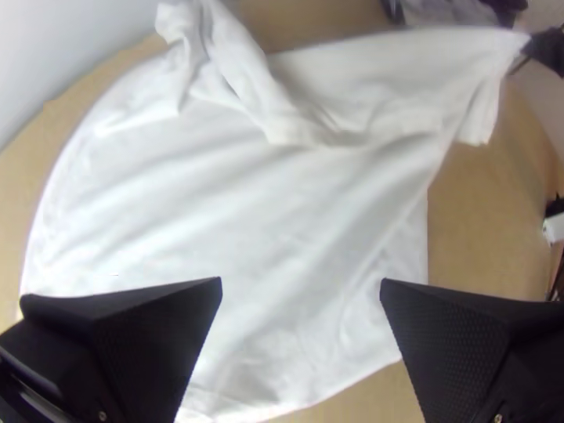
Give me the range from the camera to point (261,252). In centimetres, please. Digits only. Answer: 25.2
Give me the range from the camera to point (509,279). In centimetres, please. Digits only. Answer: 28.4
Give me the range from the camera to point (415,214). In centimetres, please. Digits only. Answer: 28.7
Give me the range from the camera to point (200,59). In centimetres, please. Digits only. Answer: 30.9
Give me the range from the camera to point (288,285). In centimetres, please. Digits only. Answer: 24.6
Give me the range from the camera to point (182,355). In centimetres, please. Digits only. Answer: 7.6
